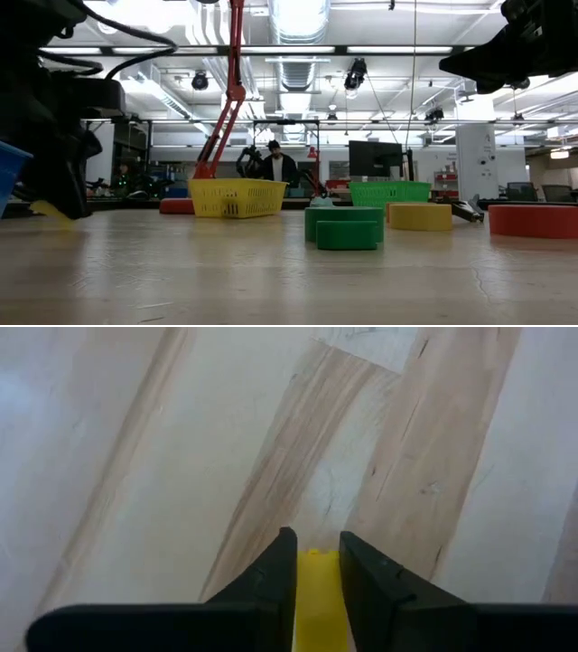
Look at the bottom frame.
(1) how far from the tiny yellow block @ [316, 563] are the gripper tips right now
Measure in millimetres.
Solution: From the end effector fingertips to the tiny yellow block @ [316, 563] it is 11 millimetres.
